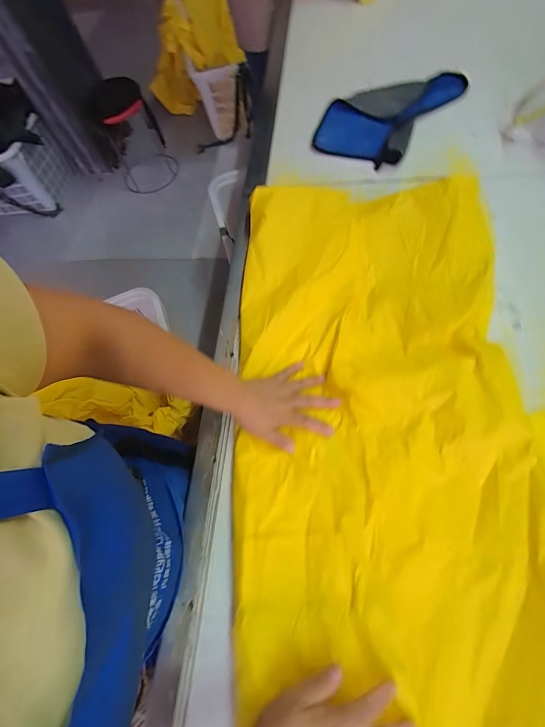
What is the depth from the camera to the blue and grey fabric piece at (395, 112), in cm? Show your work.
Opposite edges: (314, 132), (462, 96)
Actual size across the line of sight ≈ 37.4 cm
Apparent size = √((462 − 314)² + (132 − 96)²) = 152 px
Focal length ≈ 320 px
Depth = focal length × actual size ÷ apparent size = 320 × 37.4 ÷ 152 = 78.7 cm
